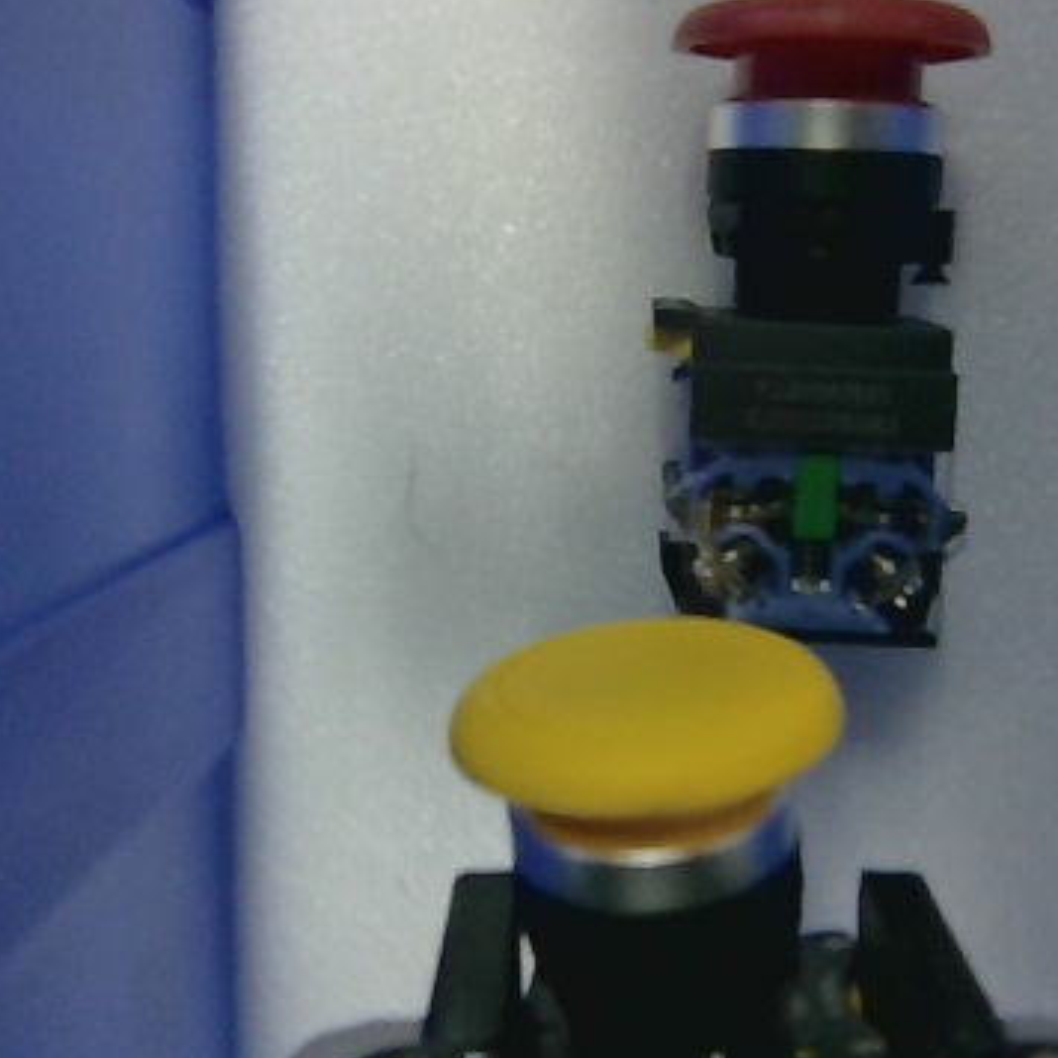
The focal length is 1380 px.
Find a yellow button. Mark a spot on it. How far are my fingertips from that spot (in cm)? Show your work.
Where the fingertips would meet: pixel (709, 951), depth ≈ 16.0 cm
Yellow button: pixel (685, 717), depth ≈ 14.1 cm
Forward = object depth - fingertip depth = 14.1 - 16.0 = -1.9 cm
Right of the fingertips ≈ -0.4 cm
Down from the fingertips ≈ -3.1 cm
Straight-line distance = √(forward² + right² + down²) = √((-1.9)² + (-0.4)² + (-3.1)²) = 3.7 cm
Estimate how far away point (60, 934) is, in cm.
18.6
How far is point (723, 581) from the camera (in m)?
0.189
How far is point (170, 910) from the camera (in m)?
0.219
